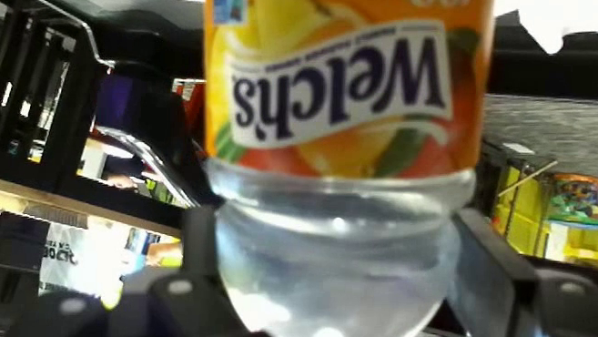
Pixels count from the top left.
* **the spot at (312, 173) observed depth:** 0.13 meters
* **distance between the spot at (312, 173) and the spot at (106, 6):** 0.34 meters
* **far object the spot at (466, 325) vs the spot at (323, 7):** the spot at (466, 325)
* **the spot at (106, 6) camera range:** 0.42 meters
